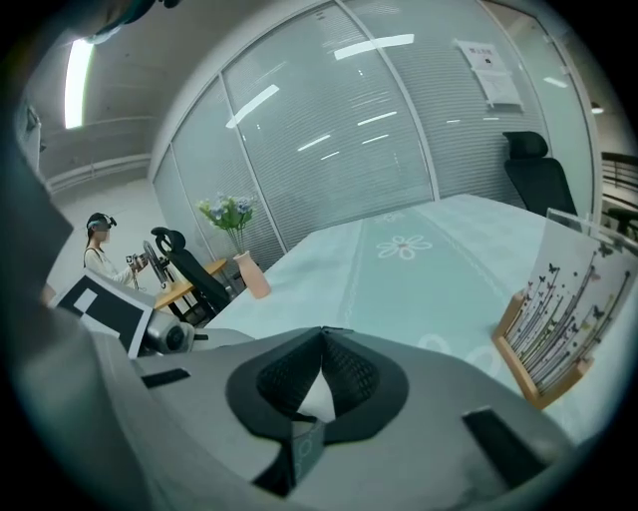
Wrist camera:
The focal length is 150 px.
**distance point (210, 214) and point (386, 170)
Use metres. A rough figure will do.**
0.84m.

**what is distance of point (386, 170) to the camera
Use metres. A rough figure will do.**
0.73m.

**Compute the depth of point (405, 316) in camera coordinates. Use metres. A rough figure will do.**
0.19m.

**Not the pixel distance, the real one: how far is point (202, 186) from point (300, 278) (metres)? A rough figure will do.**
1.55m.

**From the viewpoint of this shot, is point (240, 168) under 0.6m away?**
Nope.

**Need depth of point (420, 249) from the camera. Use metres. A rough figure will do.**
0.34m.

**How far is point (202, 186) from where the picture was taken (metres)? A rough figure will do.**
1.21m.

